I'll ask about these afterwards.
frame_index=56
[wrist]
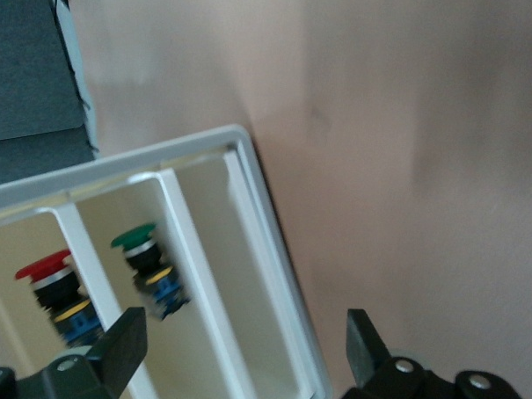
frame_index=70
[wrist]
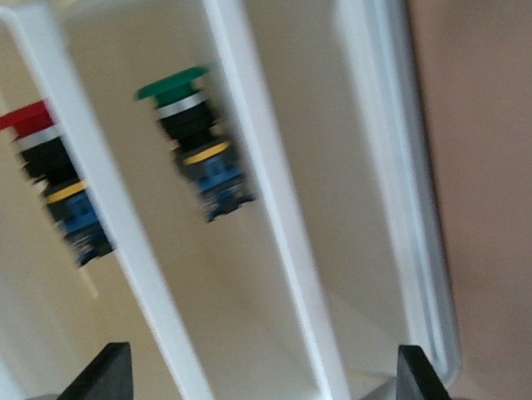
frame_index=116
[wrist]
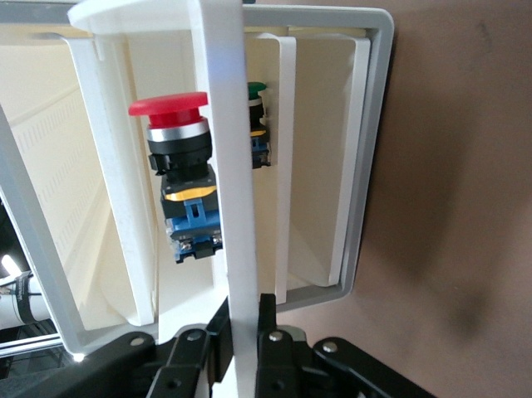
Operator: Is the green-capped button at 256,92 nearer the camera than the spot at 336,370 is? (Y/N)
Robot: N.
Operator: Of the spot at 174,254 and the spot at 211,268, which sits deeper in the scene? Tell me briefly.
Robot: The spot at 211,268 is farther.
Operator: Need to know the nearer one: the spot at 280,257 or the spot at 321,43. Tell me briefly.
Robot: The spot at 321,43 is closer to the camera.
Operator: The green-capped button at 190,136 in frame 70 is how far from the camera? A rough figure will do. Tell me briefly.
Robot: About 239 mm from the camera.
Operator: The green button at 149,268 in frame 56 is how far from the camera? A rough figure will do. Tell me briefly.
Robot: Roughly 288 mm from the viewpoint.
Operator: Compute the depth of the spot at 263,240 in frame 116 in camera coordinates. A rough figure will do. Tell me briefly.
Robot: 332 mm.
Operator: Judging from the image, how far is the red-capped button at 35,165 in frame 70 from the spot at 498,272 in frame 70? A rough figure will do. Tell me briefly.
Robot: It's about 231 mm.
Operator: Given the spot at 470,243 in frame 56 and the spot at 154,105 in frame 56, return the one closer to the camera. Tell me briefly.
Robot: the spot at 470,243 in frame 56
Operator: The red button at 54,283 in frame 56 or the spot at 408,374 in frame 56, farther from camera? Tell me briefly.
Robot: The red button at 54,283 in frame 56, I'd say.
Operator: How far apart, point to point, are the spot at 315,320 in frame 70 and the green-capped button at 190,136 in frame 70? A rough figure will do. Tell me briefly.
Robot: ~114 mm
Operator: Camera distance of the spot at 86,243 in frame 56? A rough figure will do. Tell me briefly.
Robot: It's roughly 215 mm from the lens.
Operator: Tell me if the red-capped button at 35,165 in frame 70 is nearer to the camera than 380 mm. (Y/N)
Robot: Y.
